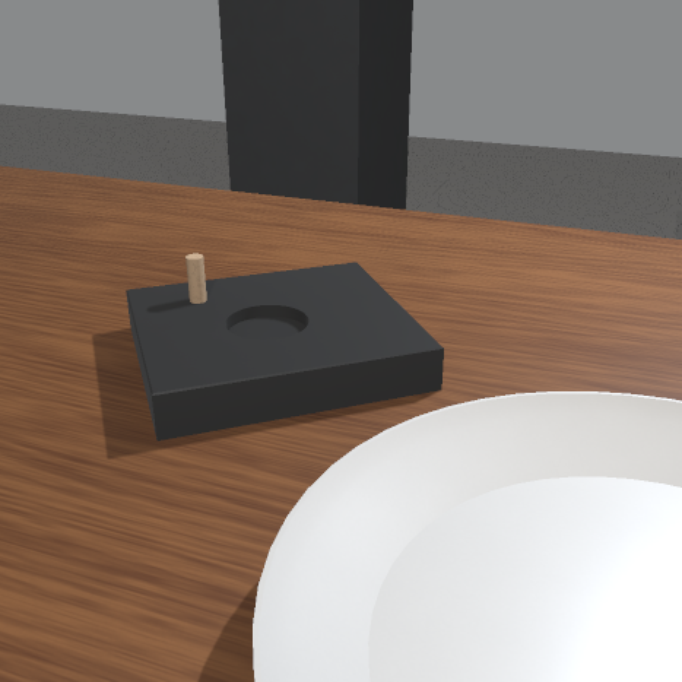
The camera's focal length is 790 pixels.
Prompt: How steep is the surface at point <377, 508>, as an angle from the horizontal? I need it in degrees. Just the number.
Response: 32

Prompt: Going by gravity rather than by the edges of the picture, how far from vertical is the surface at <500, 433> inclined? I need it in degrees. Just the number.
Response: 57

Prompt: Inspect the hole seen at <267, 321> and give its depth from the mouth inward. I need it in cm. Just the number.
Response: 0.4

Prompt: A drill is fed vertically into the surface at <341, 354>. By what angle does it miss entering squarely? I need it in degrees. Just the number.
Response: 0

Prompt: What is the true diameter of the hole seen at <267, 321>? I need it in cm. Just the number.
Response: 2.7

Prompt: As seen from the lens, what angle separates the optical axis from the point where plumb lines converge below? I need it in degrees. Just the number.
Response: 64

